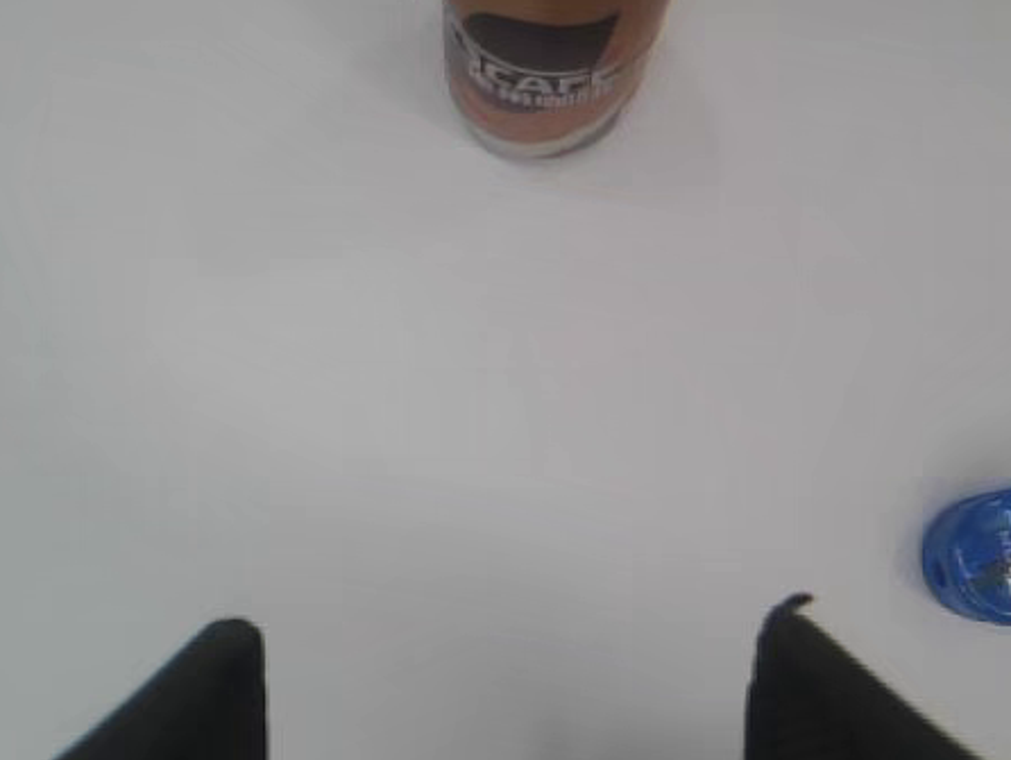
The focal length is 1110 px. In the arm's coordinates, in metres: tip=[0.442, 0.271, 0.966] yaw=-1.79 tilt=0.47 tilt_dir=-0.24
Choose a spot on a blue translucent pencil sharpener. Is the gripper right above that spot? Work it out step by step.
Blue translucent pencil sharpener: pixel (1003, 559)
Where the gripper would land: (490, 588)
Offset right in the picture ~ 0.139 m
Offset up in the picture ~ 0.011 m
Picture right, in the arm's axes = (cos(yaw), sin(yaw)) = (cos(-1.79), sin(-1.79)) = (-0.217, -0.976)
Picture up, in the arm's axes = (-sin(yaw), cos(yaw)) = (0.976, -0.217)
Move = offset right * picture right + offset up * picture up = 0.139 * (-0.217, -0.976) + 0.011 * (0.976, -0.217) = (-0.019, -0.138) m
Target = tip + move = (0.442, 0.271) + (-0.019, -0.138) = (0.423, 0.133) m
Distance to move = sqrt((-0.019)**2 + (-0.138)**2) = 0.139 m
Lined up (within 0.02 m)? 0.139 >= 0.02, so no
